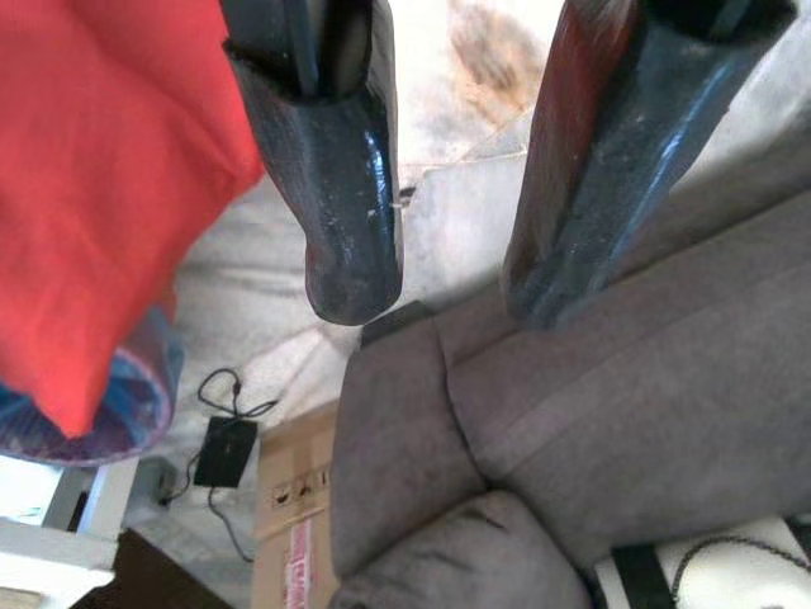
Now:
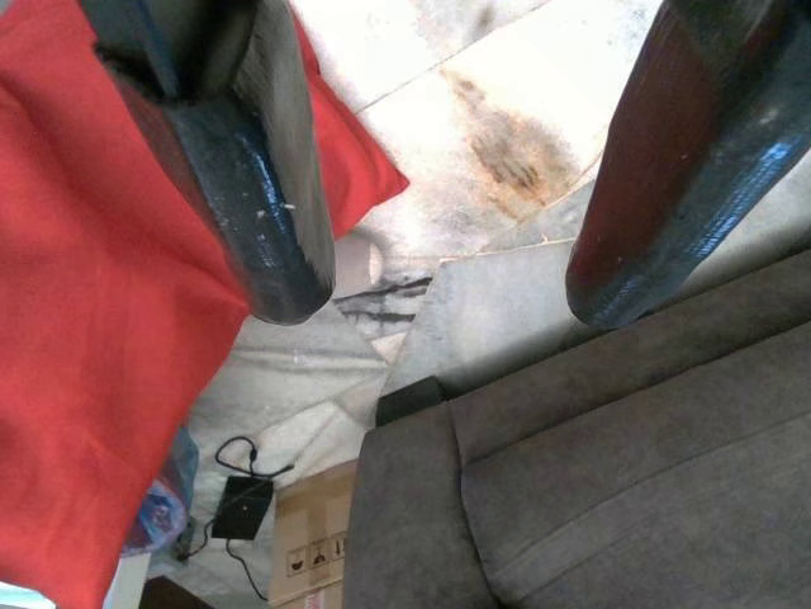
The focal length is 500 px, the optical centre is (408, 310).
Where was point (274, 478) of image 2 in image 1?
[258, 419]
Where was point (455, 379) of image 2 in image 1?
[439, 302]
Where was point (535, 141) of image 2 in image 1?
[512, 39]
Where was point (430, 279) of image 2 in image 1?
[413, 190]
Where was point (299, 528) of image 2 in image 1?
[284, 464]
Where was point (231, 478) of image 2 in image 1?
[213, 419]
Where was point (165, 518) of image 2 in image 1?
[149, 417]
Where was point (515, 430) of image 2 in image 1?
[498, 331]
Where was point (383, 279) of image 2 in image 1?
hidden
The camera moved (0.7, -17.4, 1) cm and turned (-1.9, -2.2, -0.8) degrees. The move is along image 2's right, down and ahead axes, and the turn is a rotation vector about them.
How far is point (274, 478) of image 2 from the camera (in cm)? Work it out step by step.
Match in image 1: (258, 419)
Lens distortion: small
Corrected for the turn = (258, 419) rotated by (1.9, 2.2, 0.8) degrees = (278, 399)
Disparity in y = 399 − 478 = -79 px
Pixels from centre = 399 − 310 = 89 px
Depth = (focal length × move down − pixels from centre × move ahead) ÷ disparity = (500 × (-17.4) − 89 × 1) ÷ (-79) = (-8700 − 89) ÷ (-79) = -8789 ÷ (-79) = 111.3 cm
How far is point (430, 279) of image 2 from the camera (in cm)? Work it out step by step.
Match in image 1: (413, 190)
Lens distortion: small
Corrected for the turn = (413, 190) rotated by (1.9, 2.2, 0.8) degrees = (434, 172)
Disparity in y = 172 − 279 = -107 px
Pixels from centre = 172 − 310 = -138 px
Depth = (focal length × move down − pixels from centre × move ahead) ÷ disparity = (500 × (-17.4) − (-138) × 1) ÷ (-107) = (-8700 − (-138)) ÷ (-107) = -8562 ÷ (-107) = 80.0 cm
